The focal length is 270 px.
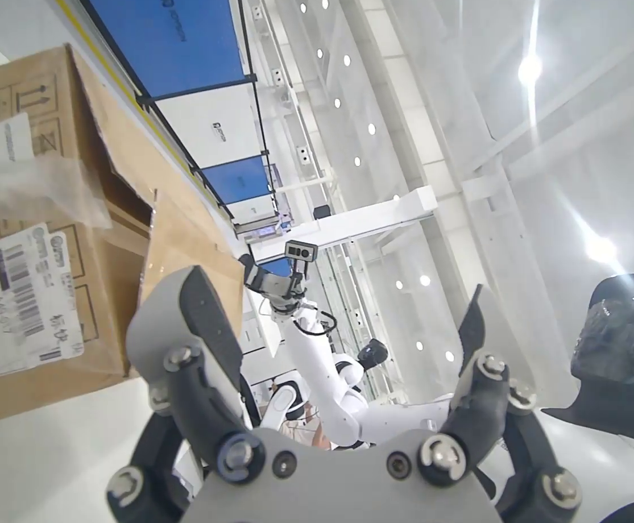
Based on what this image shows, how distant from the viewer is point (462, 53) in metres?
4.852

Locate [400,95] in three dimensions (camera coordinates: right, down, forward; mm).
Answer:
(1798, -3626, 5833)

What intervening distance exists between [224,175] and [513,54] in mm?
5082

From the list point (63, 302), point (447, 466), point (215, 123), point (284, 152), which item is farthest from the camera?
point (284, 152)

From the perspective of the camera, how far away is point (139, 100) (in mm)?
2638

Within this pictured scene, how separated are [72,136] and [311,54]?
923.3 cm

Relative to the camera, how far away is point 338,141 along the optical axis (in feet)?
24.994

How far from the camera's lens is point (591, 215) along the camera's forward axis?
13.056 feet

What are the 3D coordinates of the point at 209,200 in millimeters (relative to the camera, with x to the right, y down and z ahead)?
(-1762, -1008, 4653)

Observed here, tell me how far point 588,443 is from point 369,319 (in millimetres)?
7774

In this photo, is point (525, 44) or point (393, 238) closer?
point (525, 44)

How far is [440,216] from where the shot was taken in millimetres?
6115

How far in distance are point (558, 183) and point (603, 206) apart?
0.873 meters

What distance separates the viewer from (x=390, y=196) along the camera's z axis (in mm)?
6716

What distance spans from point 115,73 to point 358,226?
202.79 inches

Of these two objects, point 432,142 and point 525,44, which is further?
point 432,142

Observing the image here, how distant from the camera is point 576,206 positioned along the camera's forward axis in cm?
418.4

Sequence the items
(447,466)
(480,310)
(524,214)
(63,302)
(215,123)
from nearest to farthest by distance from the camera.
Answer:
(447,466) < (480,310) < (63,302) < (215,123) < (524,214)

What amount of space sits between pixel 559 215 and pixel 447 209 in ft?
7.170

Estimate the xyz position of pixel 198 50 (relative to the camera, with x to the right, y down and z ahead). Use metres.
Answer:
(-0.988, -1.754, 2.322)

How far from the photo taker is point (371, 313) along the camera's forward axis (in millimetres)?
7808

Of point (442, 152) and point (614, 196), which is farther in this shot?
point (442, 152)

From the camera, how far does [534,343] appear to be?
5.258 meters
